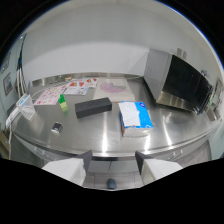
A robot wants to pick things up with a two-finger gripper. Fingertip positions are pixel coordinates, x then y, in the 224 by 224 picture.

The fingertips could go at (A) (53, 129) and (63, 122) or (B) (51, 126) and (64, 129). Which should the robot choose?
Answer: B

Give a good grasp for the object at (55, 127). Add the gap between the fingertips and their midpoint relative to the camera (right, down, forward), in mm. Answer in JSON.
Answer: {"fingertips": [[51, 126], [64, 130]], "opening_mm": 73, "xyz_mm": [-217, 63, 295]}

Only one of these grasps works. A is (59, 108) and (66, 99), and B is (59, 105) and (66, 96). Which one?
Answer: B

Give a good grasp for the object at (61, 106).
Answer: [[54, 104], [68, 97]]

